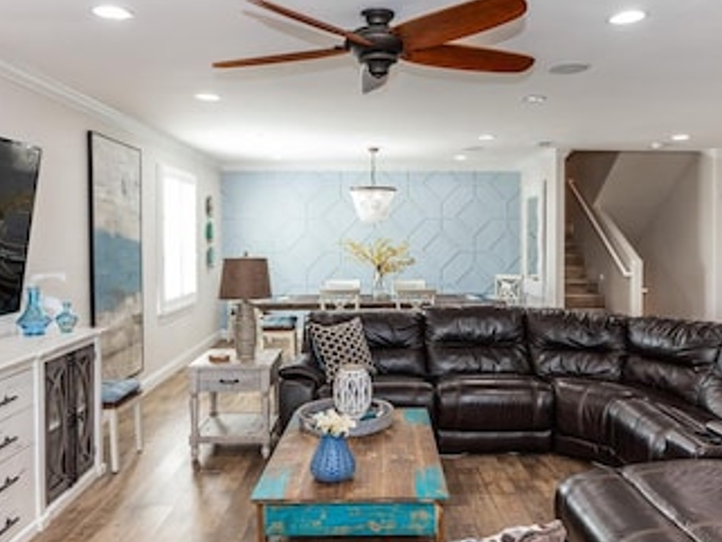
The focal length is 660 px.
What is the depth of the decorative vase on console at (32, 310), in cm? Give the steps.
Edge pixels: (39, 286), (24, 335)
True size ≈ 30.5 cm
Apparent size = sqrt((39 - 24)^2 + (335 - 286)^2) = 51 px
Distance from the camera = focal length * true size / apparent size = 660 * 30.5 / 51 = 394.7 cm
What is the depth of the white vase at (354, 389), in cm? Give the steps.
Edge pixels: (352, 363), (352, 422)
True size ≈ 32.2 cm
Apparent size = 422 - 363 = 59 px
Distance from the camera = focal length * true size / apparent size = 660 * 32.2 / 59 = 360.2 cm
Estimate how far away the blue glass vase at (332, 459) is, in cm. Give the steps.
Edge pixels: (332, 435), (332, 484)
True size ≈ 21.5 cm
Apparent size = 484 - 435 = 49 px
Distance from the camera = focal length * true size / apparent size = 660 * 21.5 / 49 = 289.6 cm
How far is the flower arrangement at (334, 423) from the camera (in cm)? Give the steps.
Edge pixels: (308, 420), (355, 424)
True size ≈ 21.1 cm
Apparent size = sqrt((355 - 308)^2 + (424 - 420)^2) = 47 px
Distance from the camera = focal length * true size / apparent size = 660 * 21.1 / 47 = 296.3 cm
